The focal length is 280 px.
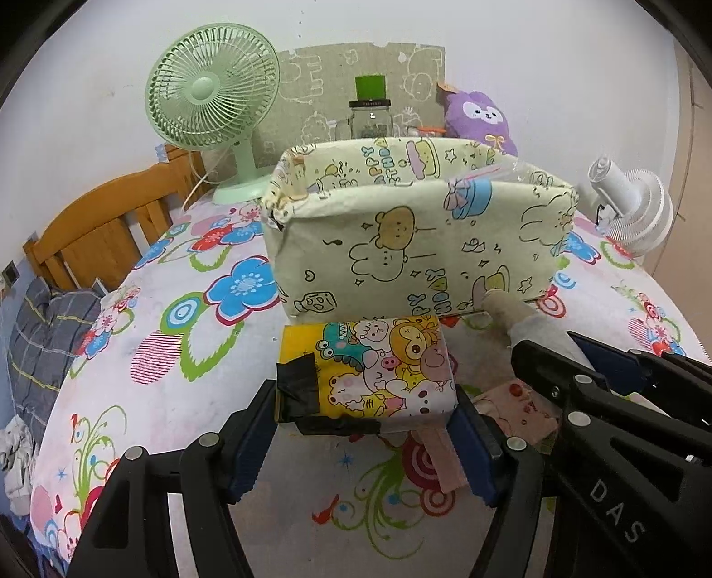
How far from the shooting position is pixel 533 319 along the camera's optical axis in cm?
12.6

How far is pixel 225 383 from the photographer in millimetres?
159

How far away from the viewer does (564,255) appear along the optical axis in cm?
24.3

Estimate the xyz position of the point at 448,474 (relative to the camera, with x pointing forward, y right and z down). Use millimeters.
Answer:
(103, 43, 85)

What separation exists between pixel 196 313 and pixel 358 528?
0.21m

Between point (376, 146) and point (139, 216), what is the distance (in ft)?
2.20

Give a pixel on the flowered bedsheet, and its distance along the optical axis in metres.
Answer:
[177, 358], 0.177 metres

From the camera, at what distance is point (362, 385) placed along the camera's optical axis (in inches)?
4.14

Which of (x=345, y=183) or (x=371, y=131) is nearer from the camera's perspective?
(x=345, y=183)

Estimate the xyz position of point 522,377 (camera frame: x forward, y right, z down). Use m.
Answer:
(0.105, 0.075, 0.038)

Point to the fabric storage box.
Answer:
[417, 241]

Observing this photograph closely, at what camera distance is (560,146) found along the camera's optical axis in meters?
0.54

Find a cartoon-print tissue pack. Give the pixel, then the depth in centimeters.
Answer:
(372, 368), 11.0 centimeters

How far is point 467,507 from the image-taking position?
92 mm

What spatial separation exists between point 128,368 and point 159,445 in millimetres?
89

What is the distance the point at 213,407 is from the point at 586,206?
103.3 centimetres

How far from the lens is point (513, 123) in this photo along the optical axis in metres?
0.52

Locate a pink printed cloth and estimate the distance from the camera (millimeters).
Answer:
(517,404), 121 millimeters

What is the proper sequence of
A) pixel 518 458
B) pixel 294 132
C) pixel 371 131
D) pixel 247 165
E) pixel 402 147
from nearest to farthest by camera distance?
pixel 518 458 → pixel 402 147 → pixel 371 131 → pixel 247 165 → pixel 294 132

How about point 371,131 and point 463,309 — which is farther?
point 371,131

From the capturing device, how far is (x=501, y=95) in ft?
1.56
